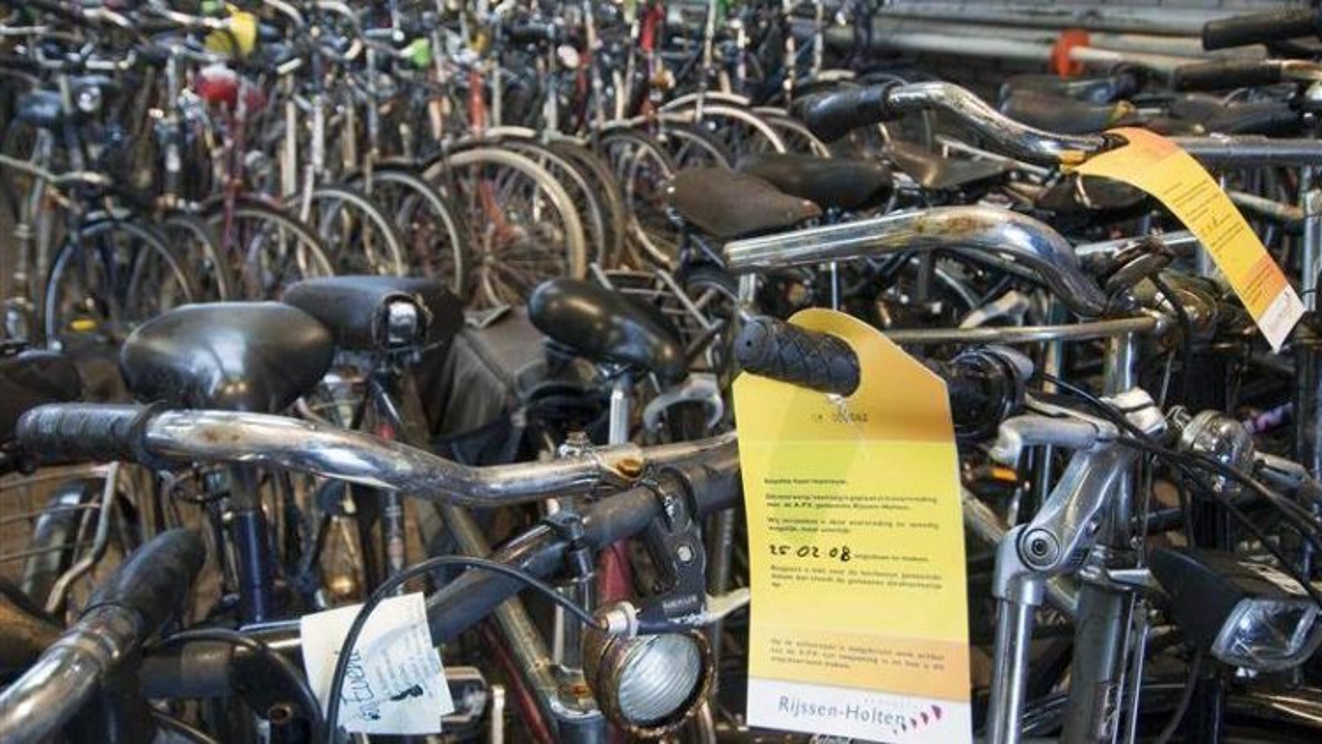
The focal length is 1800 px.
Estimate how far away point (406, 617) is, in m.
1.14
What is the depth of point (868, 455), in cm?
110.7
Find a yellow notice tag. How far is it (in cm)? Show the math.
Location: (857, 552)
Edge pixels: (836, 312), (871, 739)
Size in the image = √((871 - 836)² + (739 - 312)²) = 428 px
Real size ≈ 26.3 cm
Depth = focal length × real size / size in the image = 1800 × 26.3 / 428 = 110.6 cm
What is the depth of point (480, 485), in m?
1.13
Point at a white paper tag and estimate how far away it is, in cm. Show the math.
Location: (379, 667)
Edge pixels: (304, 616), (443, 714)
Size in the image = √((443 - 304)² + (714 - 616)²) = 170 px
Real size ≈ 10.7 cm
Depth = focal length × real size / size in the image = 1800 × 10.7 / 170 = 113.3 cm
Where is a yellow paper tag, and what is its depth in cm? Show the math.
Location: (1206, 224)
Edge pixels: (1116, 129), (1298, 321)
Size in the image = √((1298 - 1116)² + (321 - 129)²) = 265 px
Real size ≈ 17.8 cm
Depth = focal length × real size / size in the image = 1800 × 17.8 / 265 = 120.9 cm
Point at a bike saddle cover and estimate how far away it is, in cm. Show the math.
Location: (228, 357)
Edge pixels: (120, 362), (334, 351)
Size in the image = √((334 - 120)² + (362 - 351)²) = 214 px
Real size ≈ 18.4 cm
Depth = focal length × real size / size in the image = 1800 × 18.4 / 214 = 154.8 cm
